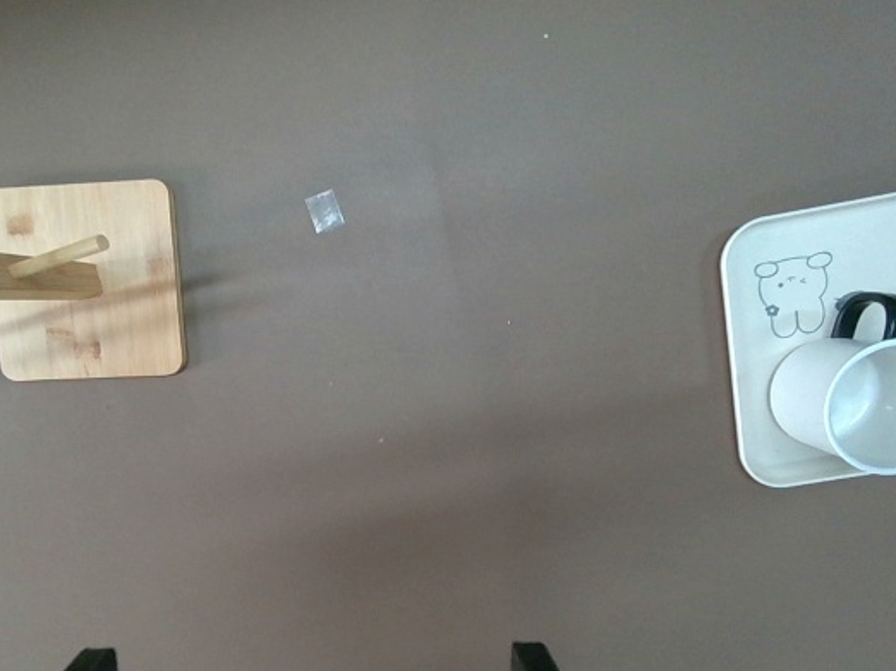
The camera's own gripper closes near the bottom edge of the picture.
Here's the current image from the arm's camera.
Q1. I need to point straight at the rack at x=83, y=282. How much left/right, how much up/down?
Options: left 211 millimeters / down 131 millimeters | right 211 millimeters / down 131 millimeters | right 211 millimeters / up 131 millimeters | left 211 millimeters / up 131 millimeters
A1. left 211 millimeters / up 131 millimeters

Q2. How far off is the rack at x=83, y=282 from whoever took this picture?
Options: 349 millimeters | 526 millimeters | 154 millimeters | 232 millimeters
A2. 526 millimeters

